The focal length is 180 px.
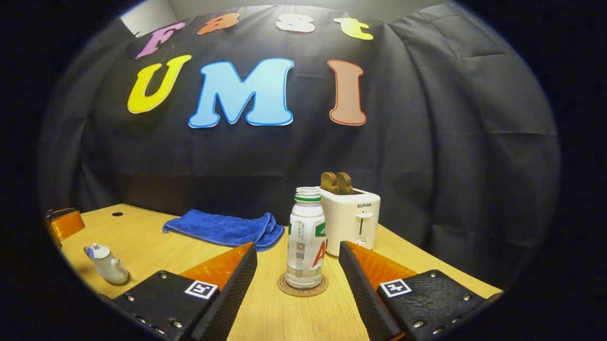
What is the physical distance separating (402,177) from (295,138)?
1.424 feet

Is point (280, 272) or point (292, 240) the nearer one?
point (292, 240)

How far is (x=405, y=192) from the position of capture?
1.946 ft

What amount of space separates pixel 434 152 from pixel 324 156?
0.456 metres

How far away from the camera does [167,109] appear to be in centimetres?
47.4

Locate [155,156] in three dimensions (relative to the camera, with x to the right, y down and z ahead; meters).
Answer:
(-0.558, -0.061, 0.484)

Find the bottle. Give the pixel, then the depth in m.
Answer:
(305,240), 0.228 m

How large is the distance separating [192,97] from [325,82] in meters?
0.484

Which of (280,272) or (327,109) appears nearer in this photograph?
(280,272)

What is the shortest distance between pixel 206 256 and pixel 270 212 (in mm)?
273

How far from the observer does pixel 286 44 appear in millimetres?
515

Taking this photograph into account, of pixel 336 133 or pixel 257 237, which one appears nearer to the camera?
pixel 257 237

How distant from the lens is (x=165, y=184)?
502 millimetres

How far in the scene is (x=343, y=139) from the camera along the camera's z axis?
1.874 feet

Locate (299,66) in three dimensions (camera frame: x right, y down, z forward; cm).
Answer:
(-1.0, -42.5, 52.8)

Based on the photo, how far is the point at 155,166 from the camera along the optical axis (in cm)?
48.8

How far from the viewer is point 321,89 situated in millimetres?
542

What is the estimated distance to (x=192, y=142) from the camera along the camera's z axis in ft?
1.632
